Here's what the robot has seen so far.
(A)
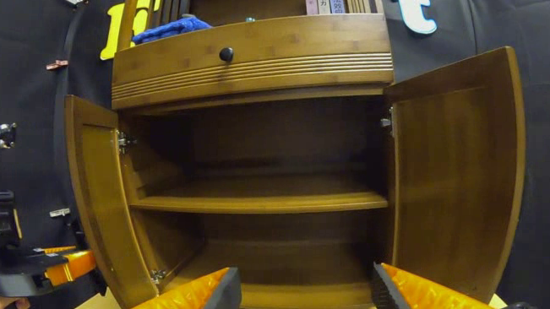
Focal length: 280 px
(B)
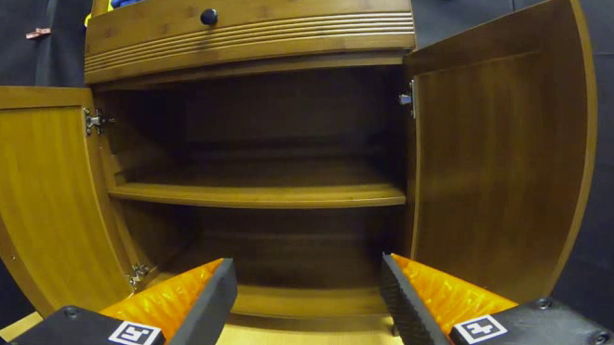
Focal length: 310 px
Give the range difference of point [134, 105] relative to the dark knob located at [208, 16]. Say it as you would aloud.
Twenty-two centimetres.
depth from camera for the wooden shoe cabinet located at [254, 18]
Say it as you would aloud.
Thirty-six centimetres.
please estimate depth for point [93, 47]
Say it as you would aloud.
Thirty-eight centimetres.
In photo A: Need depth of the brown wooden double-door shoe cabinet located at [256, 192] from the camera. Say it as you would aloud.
Sixty-one centimetres.
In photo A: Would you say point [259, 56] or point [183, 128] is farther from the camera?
Point [183, 128].
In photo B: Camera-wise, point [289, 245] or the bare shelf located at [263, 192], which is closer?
The bare shelf located at [263, 192].
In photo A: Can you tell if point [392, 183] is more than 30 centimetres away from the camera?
Yes.
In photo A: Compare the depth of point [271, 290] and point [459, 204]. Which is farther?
Point [271, 290].
